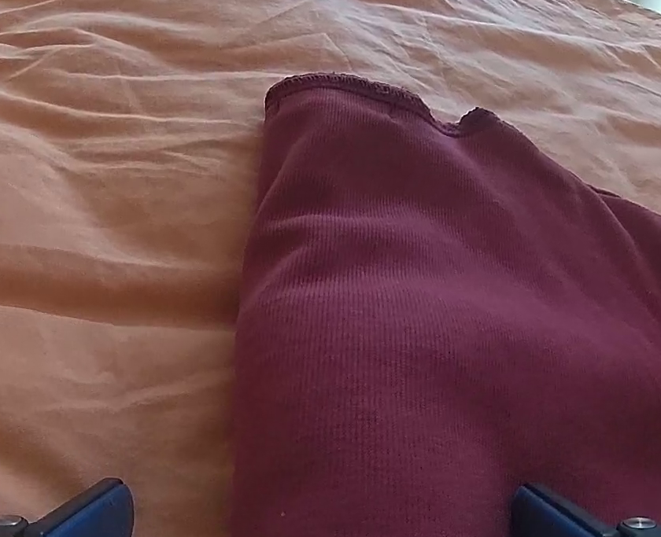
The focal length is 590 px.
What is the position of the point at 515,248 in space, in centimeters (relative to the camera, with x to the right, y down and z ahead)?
(6.7, -0.8, 20.7)

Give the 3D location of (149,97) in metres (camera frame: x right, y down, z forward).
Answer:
(-0.077, -0.076, 0.241)

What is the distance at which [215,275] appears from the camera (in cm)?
19.3

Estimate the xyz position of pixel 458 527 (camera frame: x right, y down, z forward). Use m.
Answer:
(0.029, 0.057, 0.121)

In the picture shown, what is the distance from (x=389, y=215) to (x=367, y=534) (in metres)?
0.111

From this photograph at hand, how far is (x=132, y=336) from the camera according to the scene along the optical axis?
168mm

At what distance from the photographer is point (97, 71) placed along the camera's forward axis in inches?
9.45

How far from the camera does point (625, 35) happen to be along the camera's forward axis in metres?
0.641

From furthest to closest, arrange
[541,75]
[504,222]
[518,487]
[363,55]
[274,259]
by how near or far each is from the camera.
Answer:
[541,75], [363,55], [504,222], [274,259], [518,487]

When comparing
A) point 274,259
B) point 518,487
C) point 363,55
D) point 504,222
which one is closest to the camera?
point 518,487

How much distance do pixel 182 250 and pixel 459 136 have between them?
0.127 metres

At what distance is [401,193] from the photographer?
20.7 centimetres

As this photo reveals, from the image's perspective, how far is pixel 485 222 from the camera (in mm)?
211

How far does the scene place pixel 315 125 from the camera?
214 mm

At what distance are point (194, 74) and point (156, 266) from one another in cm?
11.7

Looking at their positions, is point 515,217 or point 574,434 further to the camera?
point 515,217

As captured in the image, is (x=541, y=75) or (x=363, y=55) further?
(x=541, y=75)

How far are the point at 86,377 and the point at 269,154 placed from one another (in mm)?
110

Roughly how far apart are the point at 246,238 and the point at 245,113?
7.2 centimetres

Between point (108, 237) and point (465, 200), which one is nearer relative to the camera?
point (108, 237)

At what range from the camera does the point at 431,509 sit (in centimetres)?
12.1

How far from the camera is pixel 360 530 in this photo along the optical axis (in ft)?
0.380

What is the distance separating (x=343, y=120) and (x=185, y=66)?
9.8 cm
